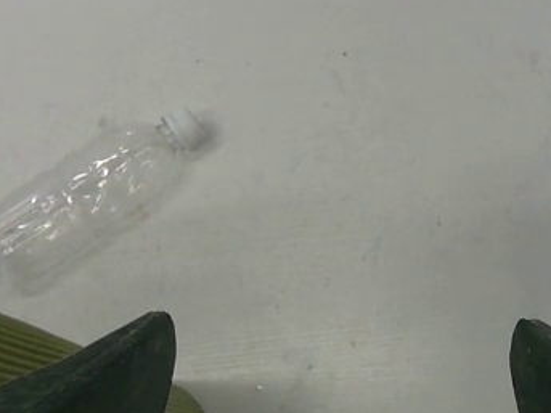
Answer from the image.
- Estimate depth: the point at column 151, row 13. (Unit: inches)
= 24.9
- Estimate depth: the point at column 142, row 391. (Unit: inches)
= 4.9
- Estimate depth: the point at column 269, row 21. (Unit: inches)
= 23.5
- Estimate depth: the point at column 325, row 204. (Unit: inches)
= 20.5
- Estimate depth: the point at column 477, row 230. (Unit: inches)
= 18.9
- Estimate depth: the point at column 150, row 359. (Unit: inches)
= 5.2
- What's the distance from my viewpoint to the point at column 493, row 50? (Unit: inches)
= 20.9
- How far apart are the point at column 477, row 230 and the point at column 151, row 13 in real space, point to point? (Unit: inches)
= 14.6
